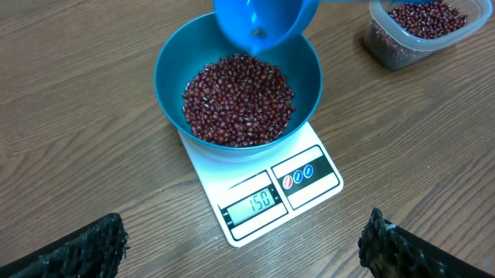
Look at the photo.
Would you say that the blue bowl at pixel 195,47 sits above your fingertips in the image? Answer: Yes.
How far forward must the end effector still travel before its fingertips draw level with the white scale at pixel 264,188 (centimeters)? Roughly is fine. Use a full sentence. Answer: The forward distance from the fingertips along the gripper's pointing direction to the white scale at pixel 264,188 is 16 cm.
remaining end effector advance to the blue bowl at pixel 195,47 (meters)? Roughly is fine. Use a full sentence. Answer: Along where the gripper points, the separation between its tips and the blue bowl at pixel 195,47 is 0.24 m.
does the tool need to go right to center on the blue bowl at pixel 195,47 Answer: no
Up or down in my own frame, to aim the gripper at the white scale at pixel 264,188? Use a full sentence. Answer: For pointing at the white scale at pixel 264,188, the required vertical shift in the gripper's frame is down.
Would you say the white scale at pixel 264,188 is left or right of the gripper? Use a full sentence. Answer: To grasp the white scale at pixel 264,188, the jaws have to slide right.
